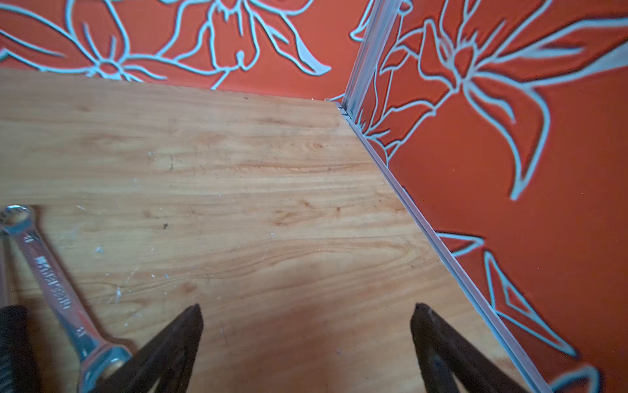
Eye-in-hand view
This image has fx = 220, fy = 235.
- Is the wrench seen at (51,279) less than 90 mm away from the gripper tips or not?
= nope
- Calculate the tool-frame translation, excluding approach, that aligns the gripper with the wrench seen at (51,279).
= left 178 mm / down 34 mm
